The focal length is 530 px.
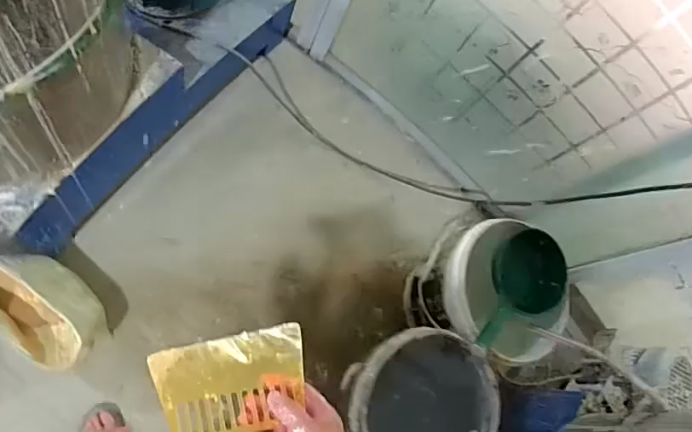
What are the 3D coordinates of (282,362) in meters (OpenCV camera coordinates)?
(-0.061, 0.146, 0.504)

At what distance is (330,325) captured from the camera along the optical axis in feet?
4.428

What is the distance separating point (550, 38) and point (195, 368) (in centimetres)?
100.1

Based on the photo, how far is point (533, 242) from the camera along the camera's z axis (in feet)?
4.170

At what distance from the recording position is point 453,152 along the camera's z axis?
62.12 inches

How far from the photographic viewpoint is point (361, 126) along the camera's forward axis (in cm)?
154.0

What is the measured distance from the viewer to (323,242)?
1405mm

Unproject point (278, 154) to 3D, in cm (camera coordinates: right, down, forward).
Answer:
(-17.6, -16.7, 142.1)

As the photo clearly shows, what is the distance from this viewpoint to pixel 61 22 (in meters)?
0.572

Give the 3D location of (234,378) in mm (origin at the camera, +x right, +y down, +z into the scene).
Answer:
(-108, 159, 487)

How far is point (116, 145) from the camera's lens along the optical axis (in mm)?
1037

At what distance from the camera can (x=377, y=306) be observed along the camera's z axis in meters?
1.409

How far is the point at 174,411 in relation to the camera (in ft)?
1.511
